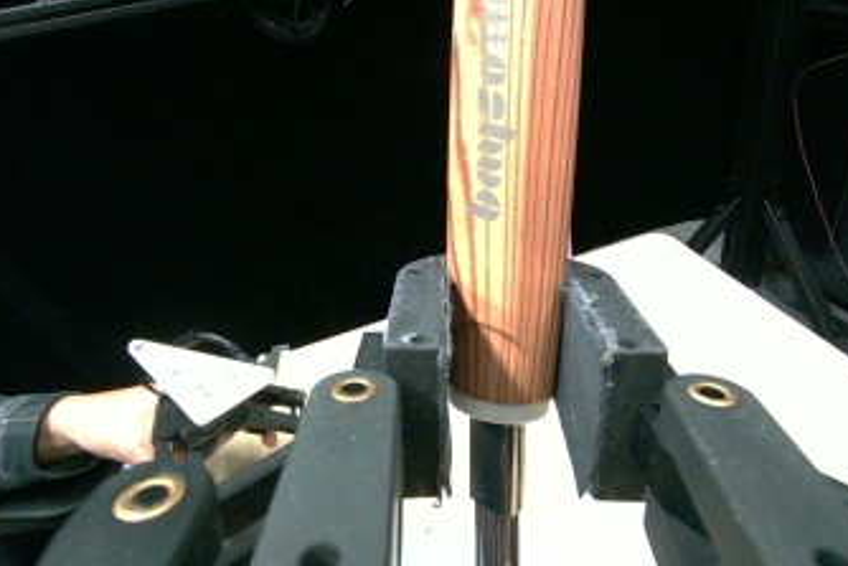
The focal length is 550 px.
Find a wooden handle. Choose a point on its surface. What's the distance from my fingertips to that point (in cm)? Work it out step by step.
Where the fingertips would meet: pixel (490, 293), depth ≈ 11.2 cm
Wooden handle: pixel (514, 173), depth ≈ 8.7 cm
Forward = object depth - fingertip depth = 8.7 - 11.2 = -2.5 cm
Right of the fingertips ≈ 0.2 cm
Down from the fingertips ≈ -2.0 cm
Straight-line distance = √(forward² + right² + down²) = √((-2.5)² + 0.2² + (-2.0)²) = 3.2 cm
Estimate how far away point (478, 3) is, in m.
0.085
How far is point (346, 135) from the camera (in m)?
1.149
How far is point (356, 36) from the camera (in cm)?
105.4
